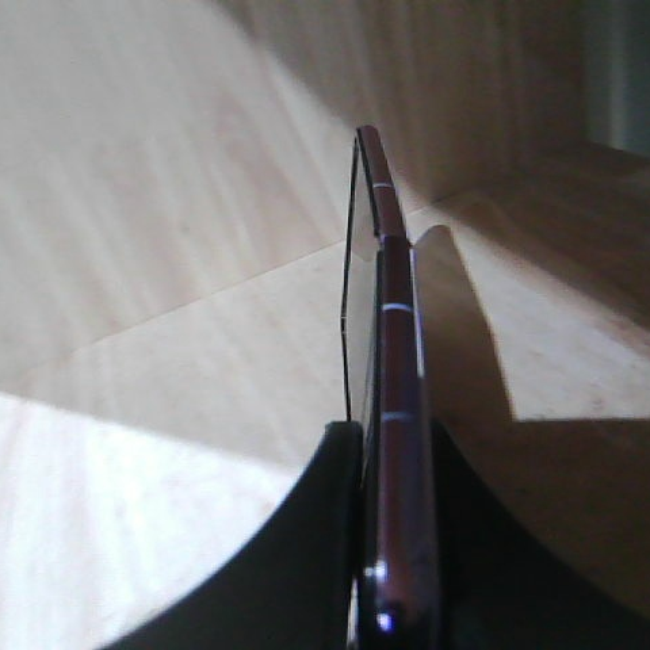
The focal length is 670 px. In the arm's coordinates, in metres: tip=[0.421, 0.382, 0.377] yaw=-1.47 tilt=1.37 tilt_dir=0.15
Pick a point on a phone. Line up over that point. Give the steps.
Phone: at (397, 408)
Going straight down, the gripper lands at: (387, 471)
Error right in the picture: about 0.007 m
Error up in the picture: about -0.016 m, ignoring height (the point only appears above the landing spot because of the viewpoint)
Picture right, in the arm's axes = (cos(yaw), sin(yaw)) = (cos(-1.47), sin(-1.47)) = (0.101, -0.995)
Picture up, in the arm's axes = (-sin(yaw), cos(yaw)) = (0.995, 0.101)
Move = error right * picture right + error up * picture up = 0.007 * (0.101, -0.995) + (-0.016) * (0.995, 0.101) = (-0.015, -0.009) m
New position = tip + move = (0.421, 0.382) + (-0.015, -0.009) = (0.406, 0.373) m
Length of the move = sqrt((-0.015)^2 + (-0.009)^2) = 0.017 m
Lined up to begin with (within 0.02 m)? 0.017 < 0.02, so yes
